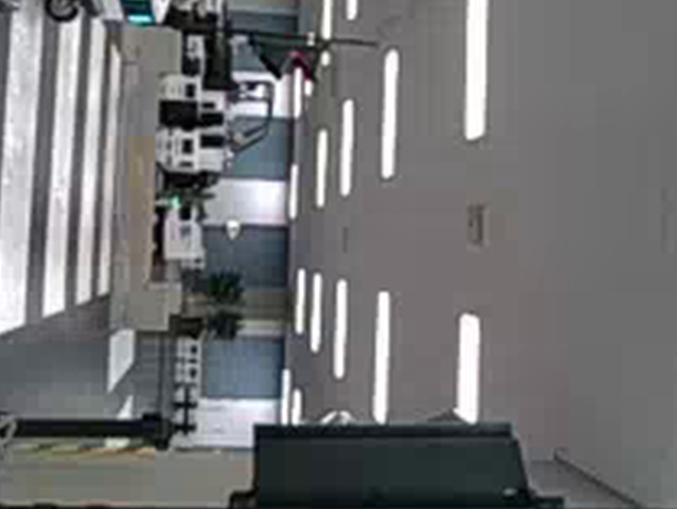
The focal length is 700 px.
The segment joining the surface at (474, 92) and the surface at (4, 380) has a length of 3.40 meters.
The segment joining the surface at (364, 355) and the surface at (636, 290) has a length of 4.78 meters.
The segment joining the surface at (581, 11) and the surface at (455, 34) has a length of 1.93 meters.
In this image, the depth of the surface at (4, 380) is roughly 3.45 meters.
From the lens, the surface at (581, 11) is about 3.43 meters away.
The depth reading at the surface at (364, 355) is 7.55 meters.
